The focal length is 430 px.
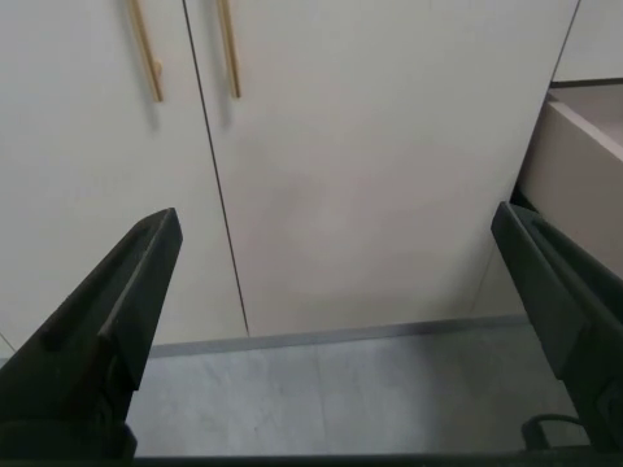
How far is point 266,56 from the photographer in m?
0.414

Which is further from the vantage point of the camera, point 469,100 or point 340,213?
point 340,213

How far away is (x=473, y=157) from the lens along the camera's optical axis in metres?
0.529

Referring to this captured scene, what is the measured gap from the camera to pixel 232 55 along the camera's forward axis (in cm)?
38.9

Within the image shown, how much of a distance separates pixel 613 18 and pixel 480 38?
144 millimetres

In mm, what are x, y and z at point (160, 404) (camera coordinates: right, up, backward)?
(-260, -292, -713)

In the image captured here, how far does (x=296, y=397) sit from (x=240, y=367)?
118 mm

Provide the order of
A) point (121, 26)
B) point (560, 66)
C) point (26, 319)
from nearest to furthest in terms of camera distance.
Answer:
point (121, 26)
point (560, 66)
point (26, 319)

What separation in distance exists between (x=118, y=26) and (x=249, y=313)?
428 millimetres

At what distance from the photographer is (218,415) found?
70.1 centimetres

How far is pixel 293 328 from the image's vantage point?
0.699 meters

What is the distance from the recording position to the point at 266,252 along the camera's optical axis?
1.907ft

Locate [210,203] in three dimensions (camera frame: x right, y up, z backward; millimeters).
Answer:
(-124, 37, -515)

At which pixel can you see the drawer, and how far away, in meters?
(621, 162), 0.401 meters

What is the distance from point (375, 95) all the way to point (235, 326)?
41.7cm

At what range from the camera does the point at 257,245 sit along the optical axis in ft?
1.876

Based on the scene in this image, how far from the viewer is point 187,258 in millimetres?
570

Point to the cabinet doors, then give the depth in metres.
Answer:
[322,156], 0.496 metres

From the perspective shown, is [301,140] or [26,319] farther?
[26,319]
